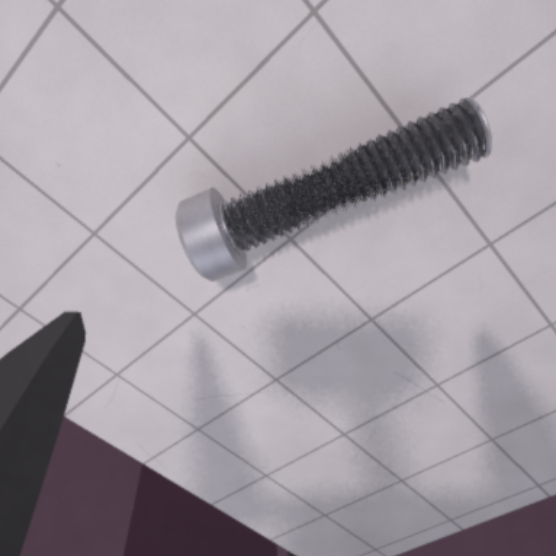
hand lined up w/ point 140,360 to within 1.9 inches?
Nope
Closer to the jaws, the bolt at 365,172 or is it point 141,157? Answer in a sentence.
The bolt at 365,172 is the closer one.
What's the spacing between the jaw tips and point 285,22? Answer in a sentence.
The fingertips are 3.8 inches from point 285,22.
